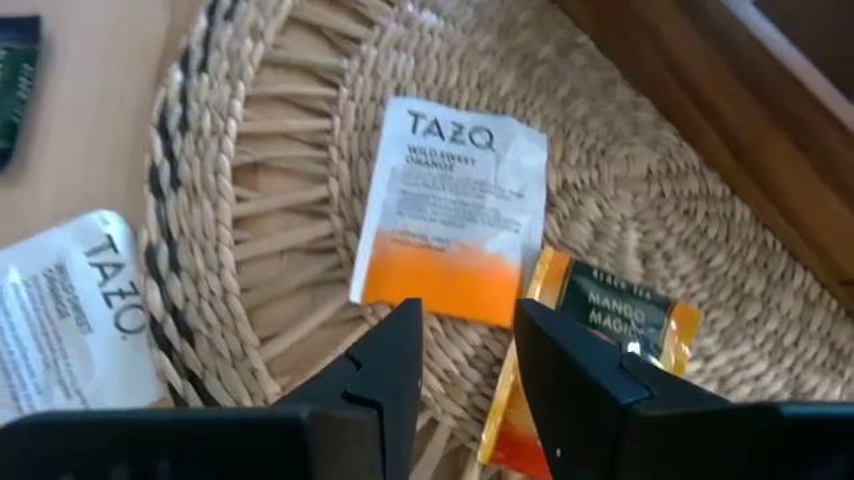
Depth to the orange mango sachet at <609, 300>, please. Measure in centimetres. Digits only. 15.5
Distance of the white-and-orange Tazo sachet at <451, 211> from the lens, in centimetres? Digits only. 15.7
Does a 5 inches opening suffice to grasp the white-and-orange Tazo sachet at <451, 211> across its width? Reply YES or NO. YES.
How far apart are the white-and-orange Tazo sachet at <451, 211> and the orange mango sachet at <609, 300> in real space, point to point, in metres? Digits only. 0.065
